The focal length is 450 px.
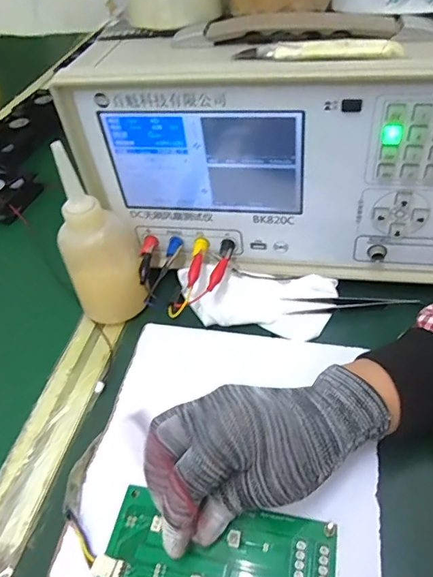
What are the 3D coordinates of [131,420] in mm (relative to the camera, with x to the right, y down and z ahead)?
(-63, 99, 338)

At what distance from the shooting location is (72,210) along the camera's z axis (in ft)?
1.162

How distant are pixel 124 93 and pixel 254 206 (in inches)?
5.25

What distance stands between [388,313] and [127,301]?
23.0 centimetres

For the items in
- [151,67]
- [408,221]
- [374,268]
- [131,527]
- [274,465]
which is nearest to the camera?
[274,465]

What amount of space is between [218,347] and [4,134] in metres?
0.520

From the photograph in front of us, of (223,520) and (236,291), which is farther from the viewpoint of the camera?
(236,291)

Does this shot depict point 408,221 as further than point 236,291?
No

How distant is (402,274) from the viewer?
39.4cm

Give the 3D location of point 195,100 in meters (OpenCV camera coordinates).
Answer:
(-0.015, -0.136, 0.323)

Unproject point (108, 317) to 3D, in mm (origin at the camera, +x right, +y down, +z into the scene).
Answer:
(-98, 27, 413)

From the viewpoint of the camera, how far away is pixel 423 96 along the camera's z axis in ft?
0.942

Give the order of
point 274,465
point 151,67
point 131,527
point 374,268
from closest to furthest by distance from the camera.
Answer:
1. point 274,465
2. point 131,527
3. point 151,67
4. point 374,268

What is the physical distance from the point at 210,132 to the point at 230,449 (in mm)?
230

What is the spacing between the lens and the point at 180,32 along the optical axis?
1.157 ft

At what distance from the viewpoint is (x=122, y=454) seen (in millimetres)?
322

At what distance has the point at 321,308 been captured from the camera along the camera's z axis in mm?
394

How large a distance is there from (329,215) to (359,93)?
0.104 metres

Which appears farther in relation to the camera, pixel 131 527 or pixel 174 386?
pixel 174 386

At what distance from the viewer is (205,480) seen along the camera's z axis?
0.241 metres

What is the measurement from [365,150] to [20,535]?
1.171ft

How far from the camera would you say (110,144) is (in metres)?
0.366

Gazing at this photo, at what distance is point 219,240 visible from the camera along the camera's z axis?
41.5 centimetres
